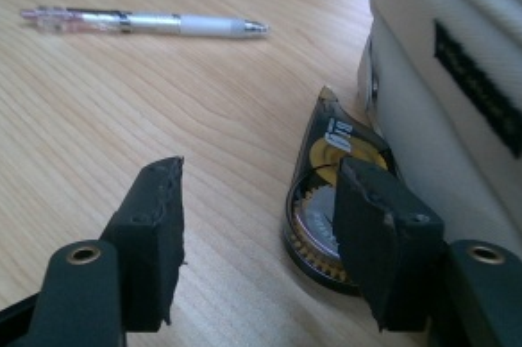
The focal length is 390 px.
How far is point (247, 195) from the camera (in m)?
0.156
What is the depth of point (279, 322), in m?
0.123
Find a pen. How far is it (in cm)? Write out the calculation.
Position in the image: (56, 18)
Opposite edges: (22, 17), (268, 31)
Size in the image = sqrt((268 - 22)**2 + (31 - 17)**2) = 246 px
Physical size ~ 14.7 cm
Depth = focal length * physical size / size in the image = 390 * 14.7 / 246 = 23.3 cm
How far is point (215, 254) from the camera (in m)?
0.138
